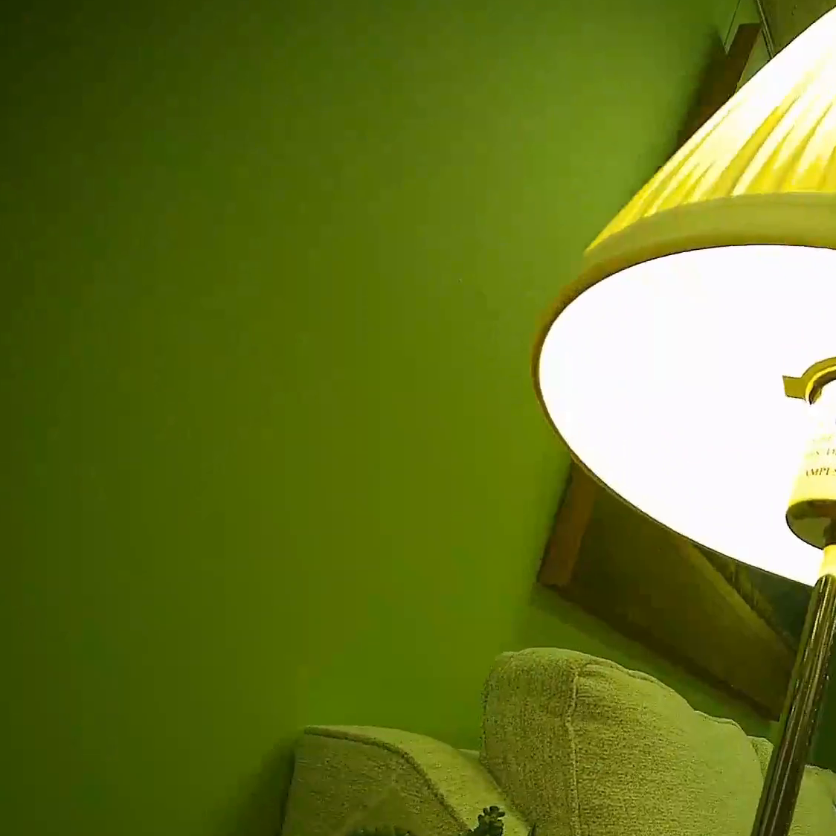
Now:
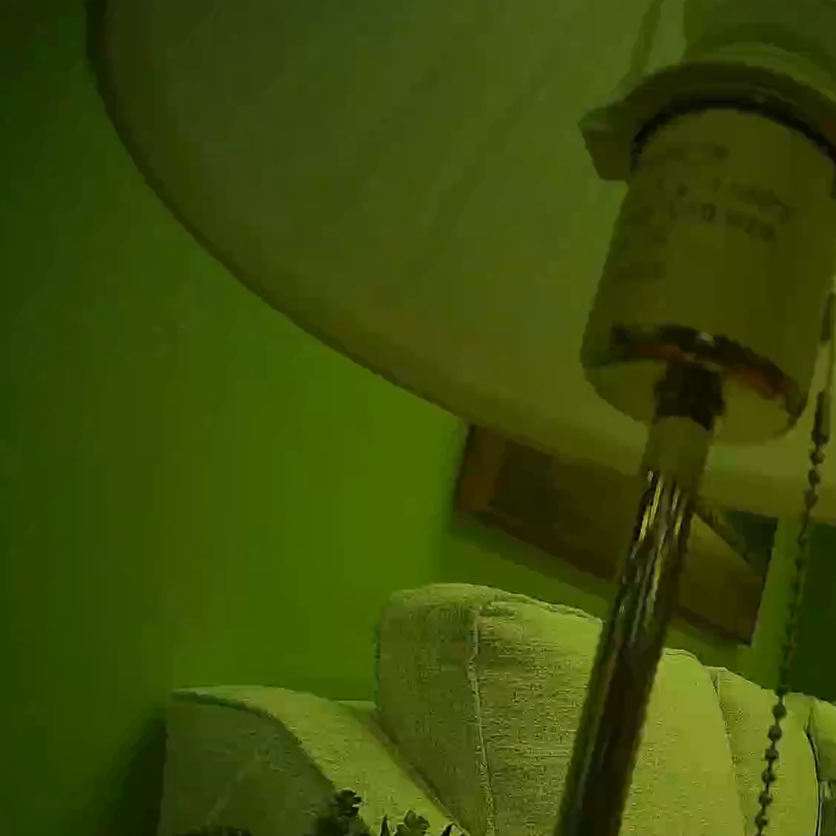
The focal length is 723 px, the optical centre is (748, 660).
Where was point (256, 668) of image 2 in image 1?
[369, 713]
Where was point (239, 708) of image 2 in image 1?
[370, 743]
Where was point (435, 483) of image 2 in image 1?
[525, 561]
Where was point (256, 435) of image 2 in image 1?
[387, 513]
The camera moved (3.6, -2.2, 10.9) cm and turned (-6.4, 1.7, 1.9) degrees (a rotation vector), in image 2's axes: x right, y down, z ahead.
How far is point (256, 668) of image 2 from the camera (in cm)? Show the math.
Same point in image 1: (369, 713)
Lens distortion: too large to triangulate
Depth: about 67.4 cm
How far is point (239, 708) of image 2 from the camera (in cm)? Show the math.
Same point in image 1: (370, 743)
Lens distortion: too large to triangulate
Depth: about 54.3 cm
